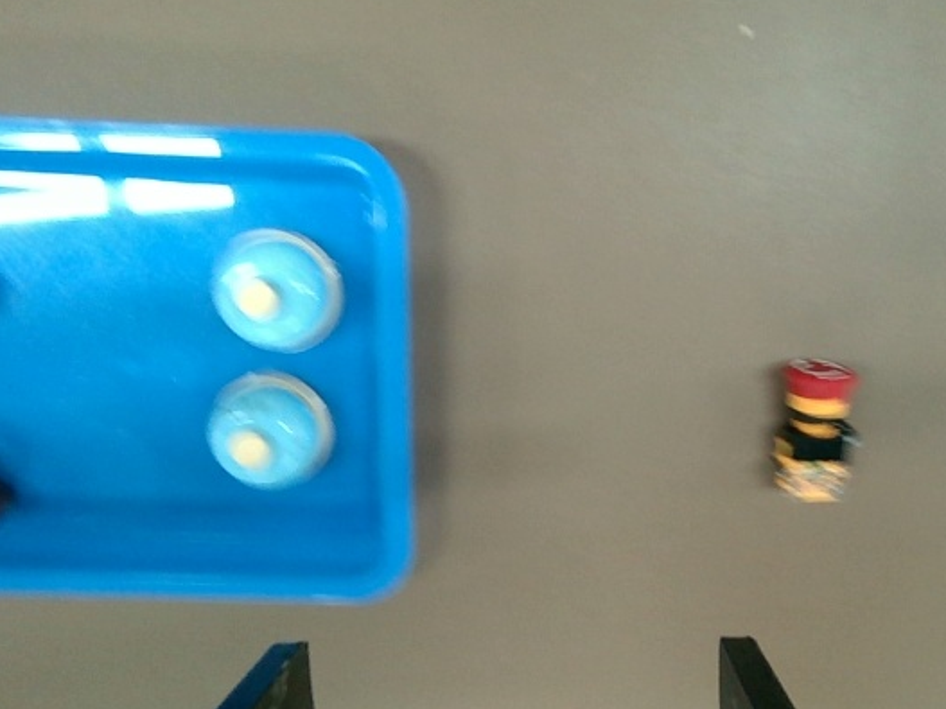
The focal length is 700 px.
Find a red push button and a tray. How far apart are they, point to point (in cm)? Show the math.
Red push button: pixel (815, 433), depth ≈ 39.6 cm
Tray: pixel (106, 433), depth ≈ 41.4 cm
Gap across the image ≈ 41.8 cm
Depth gap = 41.4 − 39.6 = 1.8 cm
Total distance = √(gap across the image² + depth gap²) = √(41.8² + 1.8²) = 41.8 cm
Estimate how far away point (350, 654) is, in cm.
46.3
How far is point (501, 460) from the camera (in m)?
0.427
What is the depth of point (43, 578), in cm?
40.7
